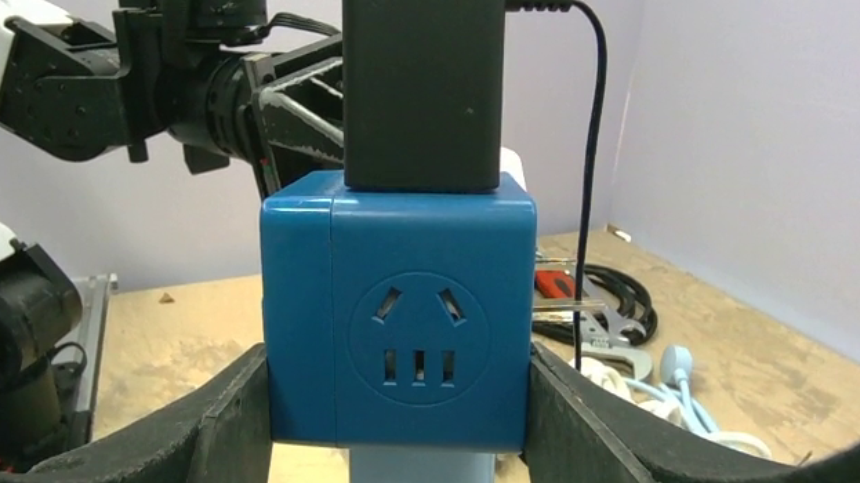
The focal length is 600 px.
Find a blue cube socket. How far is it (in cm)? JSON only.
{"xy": [398, 269], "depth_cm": 11.2}
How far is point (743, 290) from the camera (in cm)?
74.6
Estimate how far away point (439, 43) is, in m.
0.114
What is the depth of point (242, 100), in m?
0.275
